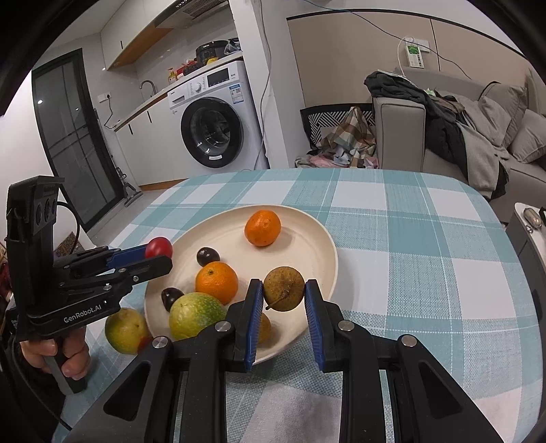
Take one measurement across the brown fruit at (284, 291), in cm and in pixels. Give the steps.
Physical span ≈ 2.6 cm
Opposite edges: (284, 266), (284, 311)
Span in pixels = 311 - 266 = 45 px
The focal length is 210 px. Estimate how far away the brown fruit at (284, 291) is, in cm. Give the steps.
Depth = focal length × physical span / span in pixels = 210 × 2.6 / 45 = 12.1 cm
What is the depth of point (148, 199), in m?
1.817
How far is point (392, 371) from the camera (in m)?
0.062
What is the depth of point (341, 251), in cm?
21.3
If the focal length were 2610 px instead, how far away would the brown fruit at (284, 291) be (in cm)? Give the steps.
Depth = focal length × physical span / span in pixels = 2610 × 2.6 / 45 = 150.8 cm
